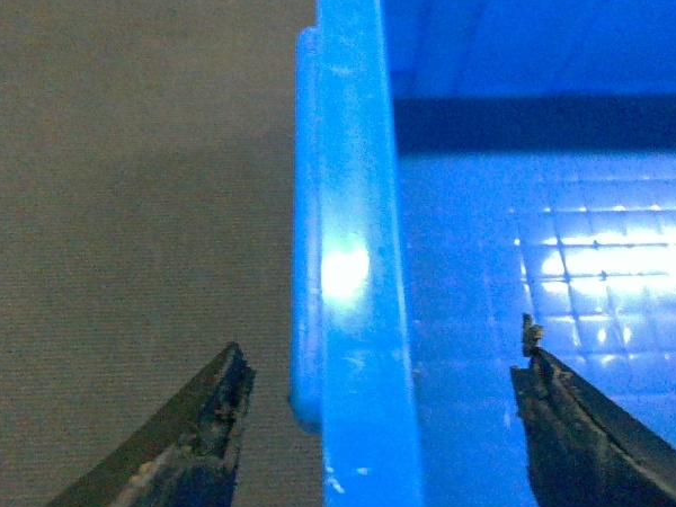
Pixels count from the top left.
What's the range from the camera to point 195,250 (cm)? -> about 26.9 centimetres
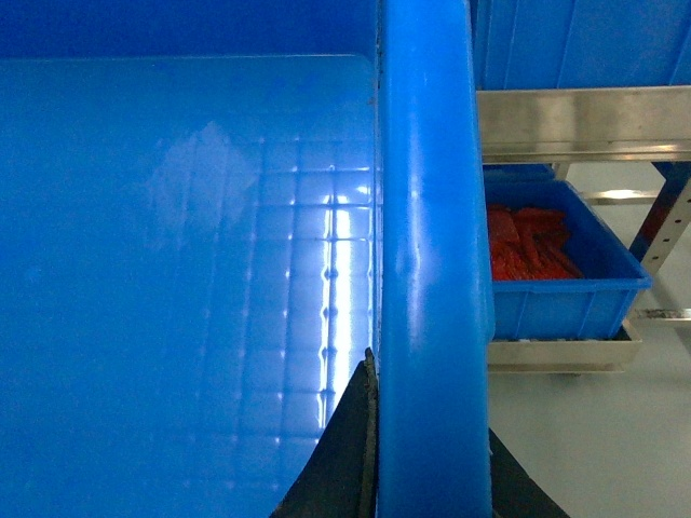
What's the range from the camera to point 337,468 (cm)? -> about 6.5 centimetres
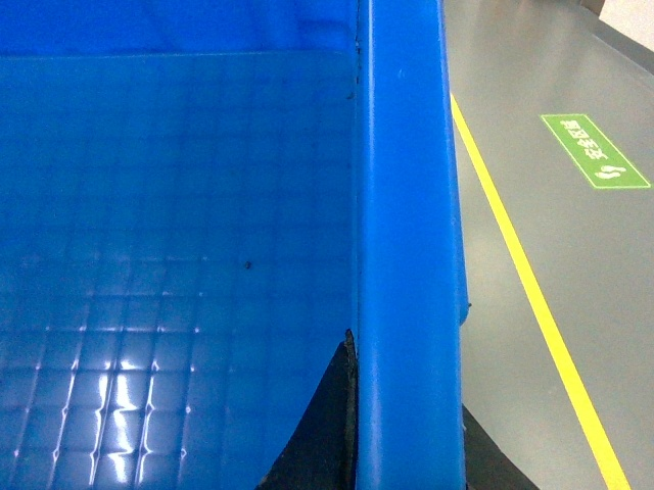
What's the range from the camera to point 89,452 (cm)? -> about 20.9 centimetres
